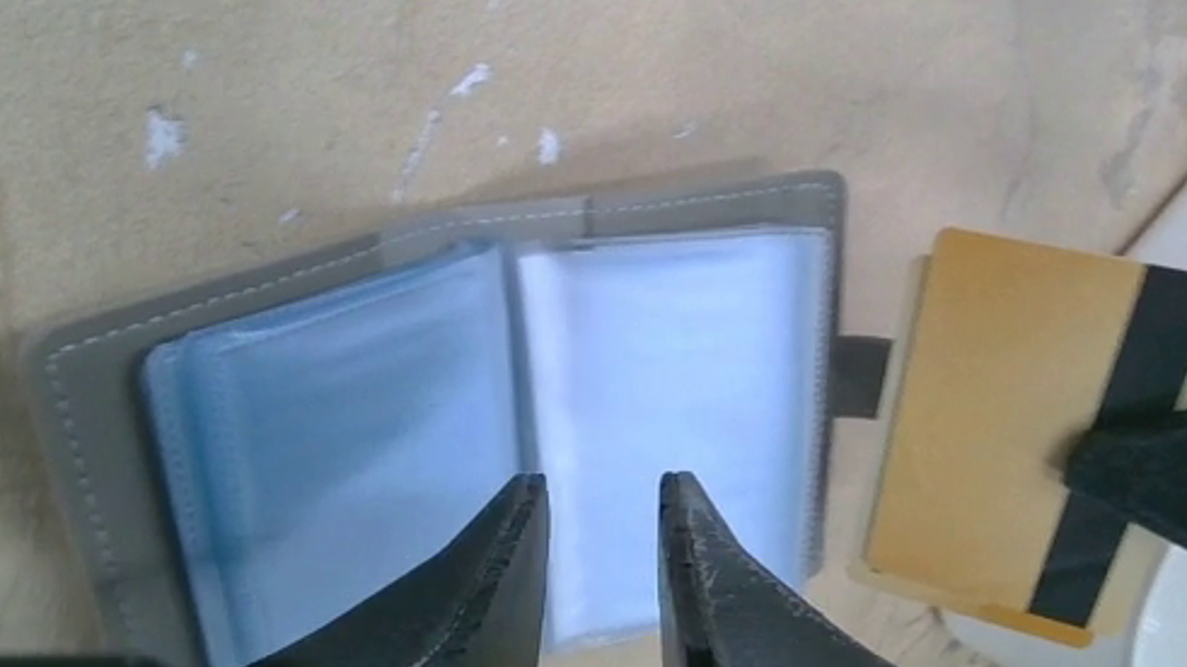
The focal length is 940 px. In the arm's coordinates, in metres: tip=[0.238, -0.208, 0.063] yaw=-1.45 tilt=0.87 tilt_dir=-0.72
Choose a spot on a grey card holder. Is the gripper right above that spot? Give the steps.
Grey card holder: at (269, 436)
Spot straight below the gripper: (478, 424)
Error right in the picture ≈ -0.037 m
Error up in the picture ≈ 0.008 m
Picture right, in the arm's axes = (cos(yaw), sin(yaw)) = (cos(-1.45), sin(-1.45)) = (0.121, -0.993)
Picture up, in the arm's axes = (-sin(yaw), cos(yaw)) = (0.993, 0.121)
Move = error right × picture right + error up × picture up = -0.037 × (0.121, -0.993) + 0.008 × (0.993, 0.121) = (0.003, 0.038) m
Target = tip + move = (0.238, -0.208) + (0.003, 0.038) = (0.241, -0.170) m
Length of the move = √(0.003² + 0.038²) = 0.038 m
Lined up (within 0.02 m)? 0.038 ≥ 0.02, so no
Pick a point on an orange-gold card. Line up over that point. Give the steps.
Orange-gold card: at (1043, 344)
Spot straight below the gripper: (478, 424)
Error right in the picture ≈ 0.076 m
Error up in the picture ≈ 0.016 m
Picture right, in the arm's axes = (cos(yaw), sin(yaw)) = (cos(-1.45), sin(-1.45)) = (0.121, -0.993)
Picture up, in the arm's axes = (-sin(yaw), cos(yaw)) = (0.993, 0.121)
Move = error right × picture right + error up × picture up = 0.076 × (0.121, -0.993) + 0.016 × (0.993, 0.121) = (0.025, -0.074) m
Target = tip + move = (0.238, -0.208) + (0.025, -0.074) = (0.263, -0.282) m
Length of the move = √(0.025² + (-0.074)²) = 0.078 m
Lined up already (within 0.02 m)? 0.078 ≥ 0.02, so no
